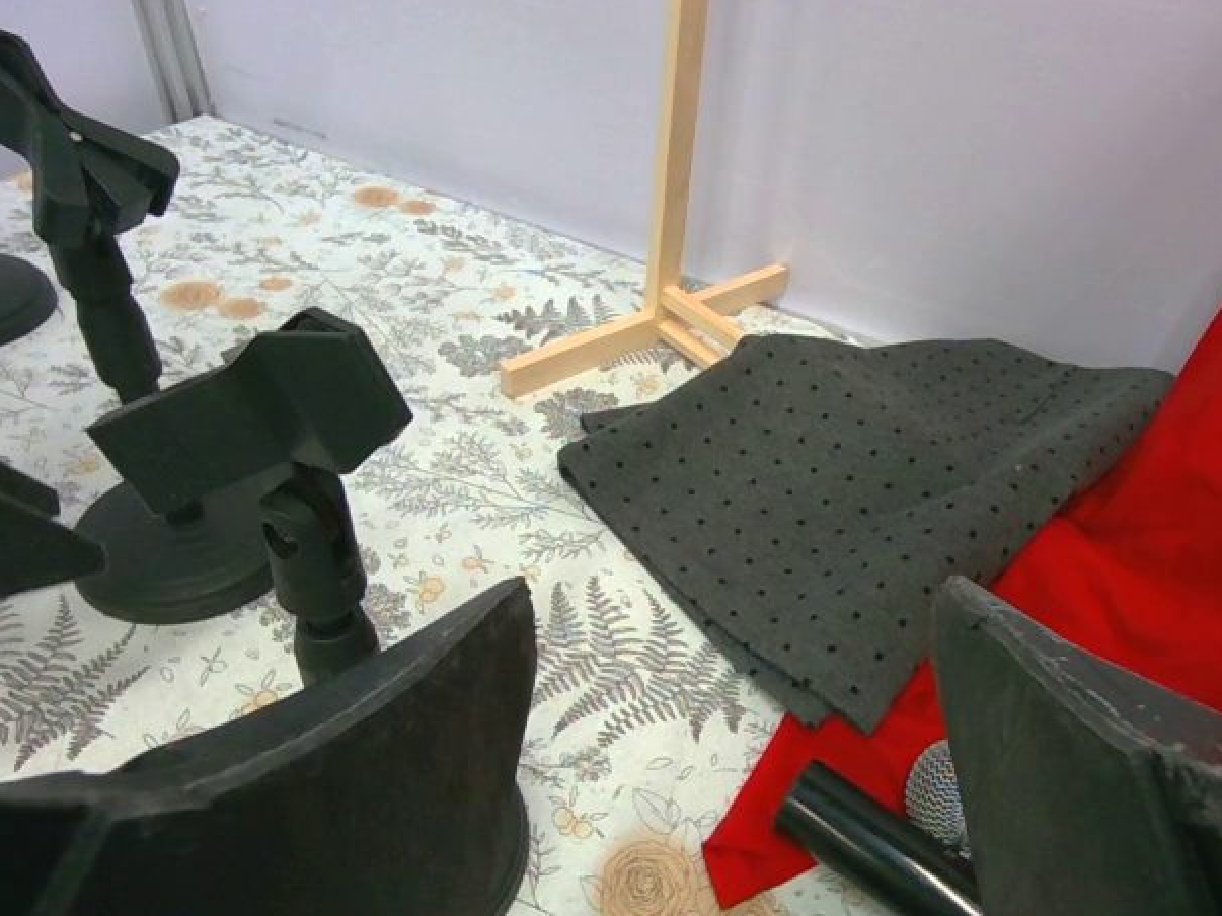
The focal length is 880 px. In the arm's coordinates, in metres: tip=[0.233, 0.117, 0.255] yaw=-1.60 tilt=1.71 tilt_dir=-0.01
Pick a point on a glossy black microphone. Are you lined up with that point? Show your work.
Glossy black microphone: at (862, 842)
Where the gripper would land, going straight down: below the picture
Gap right in the picture ~ 0.081 m
Gap up in the picture ~ 0.067 m
Picture right, in the arm's axes = (cos(yaw), sin(yaw)) = (cos(-1.60), sin(-1.60)) = (-0.029, -1.000)
Picture up, in the arm's axes = (-sin(yaw), cos(yaw)) = (1.000, -0.029)
Move = gap right * picture right + gap up * picture up = 0.081 * (-0.029, -1.000) + 0.067 * (1.000, -0.029) = (0.065, -0.083) m
Target = tip + move = (0.233, 0.117) + (0.065, -0.083) = (0.298, 0.034) m
Length of the move = sqrt(0.065**2 + (-0.083)**2) = 0.105 m
Lined up (within 0.02 m)? 0.105 >= 0.02, so no
